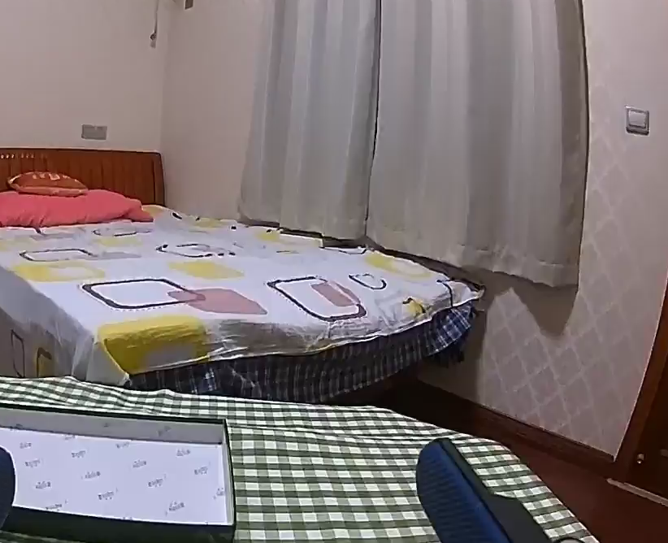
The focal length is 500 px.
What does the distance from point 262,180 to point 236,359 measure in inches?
64.02

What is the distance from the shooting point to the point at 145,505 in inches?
17.65

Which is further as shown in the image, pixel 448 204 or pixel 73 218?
pixel 73 218

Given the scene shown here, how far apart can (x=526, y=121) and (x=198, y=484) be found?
1.616 m

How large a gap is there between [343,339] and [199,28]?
2.509 m

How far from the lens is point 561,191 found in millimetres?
1570

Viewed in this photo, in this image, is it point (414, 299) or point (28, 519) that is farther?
point (414, 299)

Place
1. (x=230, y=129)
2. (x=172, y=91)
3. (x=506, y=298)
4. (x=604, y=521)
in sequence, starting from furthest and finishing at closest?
(x=172, y=91), (x=230, y=129), (x=506, y=298), (x=604, y=521)

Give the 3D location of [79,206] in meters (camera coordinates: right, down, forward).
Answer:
(-1.254, -0.349, 2.245)

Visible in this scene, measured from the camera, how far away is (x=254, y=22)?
257.4cm

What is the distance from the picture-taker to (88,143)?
275.4 centimetres

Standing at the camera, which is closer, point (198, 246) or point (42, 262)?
point (42, 262)

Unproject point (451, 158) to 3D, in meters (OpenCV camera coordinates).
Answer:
(0.455, -0.423, 1.816)

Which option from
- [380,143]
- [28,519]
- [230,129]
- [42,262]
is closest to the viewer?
[28,519]

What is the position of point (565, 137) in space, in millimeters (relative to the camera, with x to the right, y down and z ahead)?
(816, -457, 1542)

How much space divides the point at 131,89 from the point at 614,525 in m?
3.422

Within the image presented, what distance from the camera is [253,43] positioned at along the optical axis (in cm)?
259.3

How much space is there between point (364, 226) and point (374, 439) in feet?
5.116

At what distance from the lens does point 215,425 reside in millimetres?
597

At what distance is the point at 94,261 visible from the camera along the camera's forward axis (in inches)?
50.99

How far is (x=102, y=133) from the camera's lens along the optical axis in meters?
2.822

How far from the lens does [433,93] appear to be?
1.835 m

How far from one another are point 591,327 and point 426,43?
1240 mm
